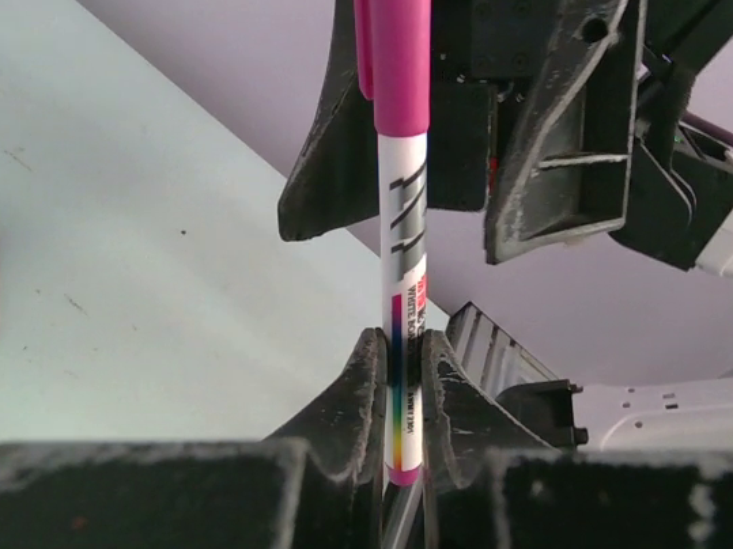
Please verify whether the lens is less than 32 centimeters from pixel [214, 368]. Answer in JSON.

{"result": false}

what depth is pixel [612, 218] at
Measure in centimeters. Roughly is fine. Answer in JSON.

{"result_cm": 19}

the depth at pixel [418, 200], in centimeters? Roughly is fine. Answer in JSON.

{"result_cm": 12}

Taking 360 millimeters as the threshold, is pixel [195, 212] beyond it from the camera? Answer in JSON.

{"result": true}

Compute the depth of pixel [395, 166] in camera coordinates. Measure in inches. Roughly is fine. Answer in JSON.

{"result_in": 5}

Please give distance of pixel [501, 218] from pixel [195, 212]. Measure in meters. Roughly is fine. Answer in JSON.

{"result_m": 0.46}

